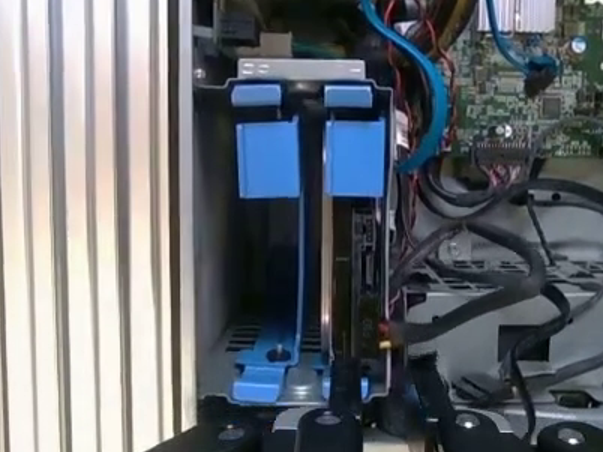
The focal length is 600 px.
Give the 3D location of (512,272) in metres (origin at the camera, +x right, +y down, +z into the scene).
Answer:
(0.113, 0.025, 0.315)

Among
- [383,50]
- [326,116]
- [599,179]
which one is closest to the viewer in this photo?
[326,116]

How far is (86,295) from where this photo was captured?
36.6 cm

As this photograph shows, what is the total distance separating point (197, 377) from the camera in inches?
8.21

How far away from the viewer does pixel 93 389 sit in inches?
14.60

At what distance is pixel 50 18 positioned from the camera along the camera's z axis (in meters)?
0.351

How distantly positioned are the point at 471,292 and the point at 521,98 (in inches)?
5.15

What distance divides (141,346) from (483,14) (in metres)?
0.280

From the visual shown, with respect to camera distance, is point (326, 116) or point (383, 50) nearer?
point (326, 116)

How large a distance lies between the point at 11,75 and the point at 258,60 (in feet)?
0.717

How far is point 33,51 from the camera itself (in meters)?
0.353

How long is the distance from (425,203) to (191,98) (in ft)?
0.625

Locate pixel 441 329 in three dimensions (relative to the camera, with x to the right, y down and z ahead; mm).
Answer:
(58, 43, 246)

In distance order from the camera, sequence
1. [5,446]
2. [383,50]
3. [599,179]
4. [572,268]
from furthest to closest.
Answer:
[5,446] → [599,179] → [572,268] → [383,50]

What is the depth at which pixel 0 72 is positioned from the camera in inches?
13.91

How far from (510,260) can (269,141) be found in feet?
0.658

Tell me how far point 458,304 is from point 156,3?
24.5 centimetres

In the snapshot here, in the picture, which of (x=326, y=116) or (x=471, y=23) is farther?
(x=471, y=23)

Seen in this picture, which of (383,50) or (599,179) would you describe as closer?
(383,50)

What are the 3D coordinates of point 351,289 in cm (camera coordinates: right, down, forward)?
(1.8, 2.3, 21.7)

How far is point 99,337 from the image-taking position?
36.8 centimetres

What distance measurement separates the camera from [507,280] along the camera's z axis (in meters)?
0.276

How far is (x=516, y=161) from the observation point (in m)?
0.336
